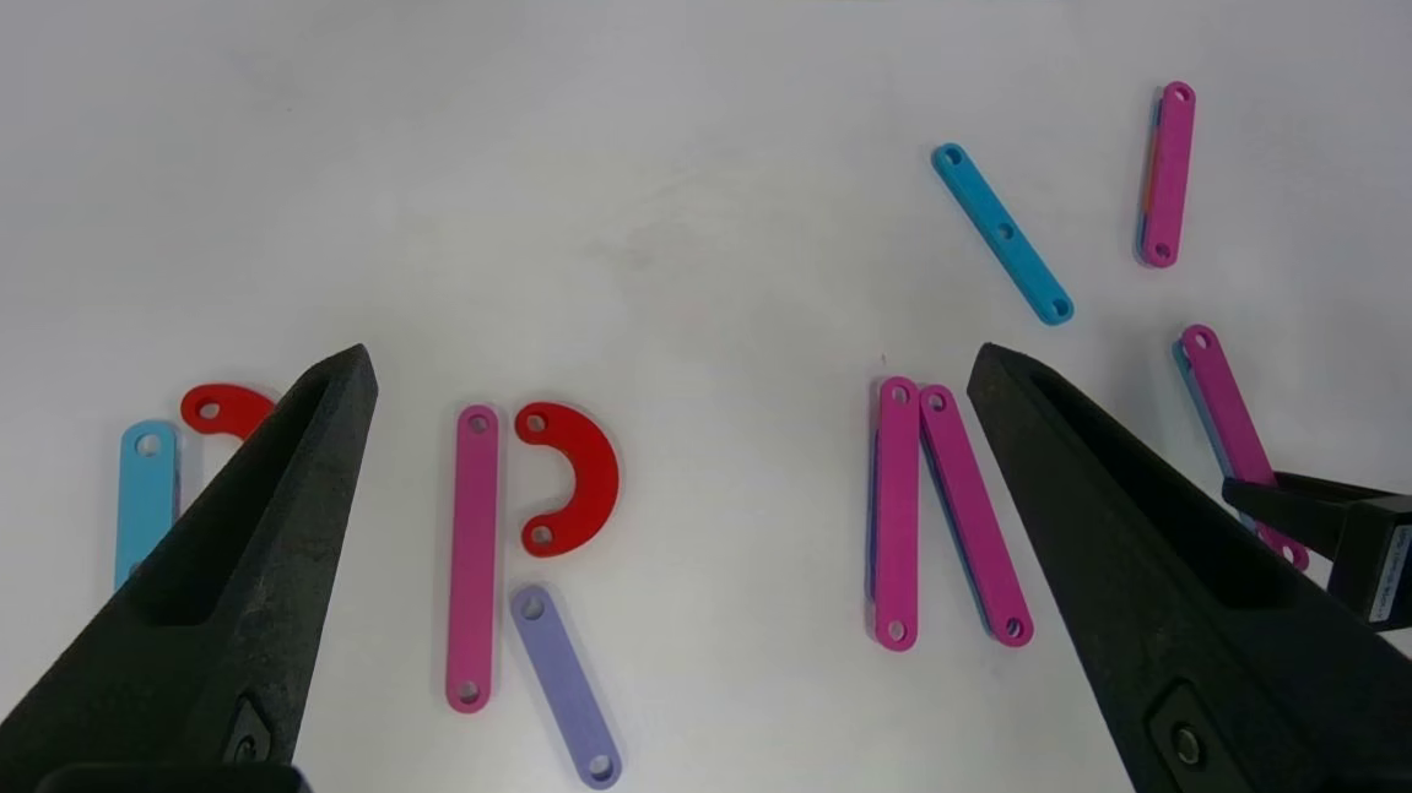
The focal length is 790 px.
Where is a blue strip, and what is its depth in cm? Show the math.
Pixel: (1016, 254)
Edge pixels: (939, 146), (1064, 321)
Size in the image = sqrt((1064 - 939)^2 + (321 - 146)^2) = 215 px
Physical size: about 12.0 cm
Depth = focal length * physical size / size in the image = 790 * 12.0 / 215 = 44.1 cm
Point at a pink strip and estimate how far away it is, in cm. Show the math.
Pixel: (471, 609)
Edge pixels: (467, 712), (481, 405)
Size in the image = sqrt((481 - 467)^2 + (712 - 405)^2) = 307 px
Physical size: about 13.0 cm
Depth = focal length * physical size / size in the image = 790 * 13.0 / 307 = 33.5 cm
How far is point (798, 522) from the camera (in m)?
0.373
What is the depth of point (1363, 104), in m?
0.525
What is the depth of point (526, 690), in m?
0.332
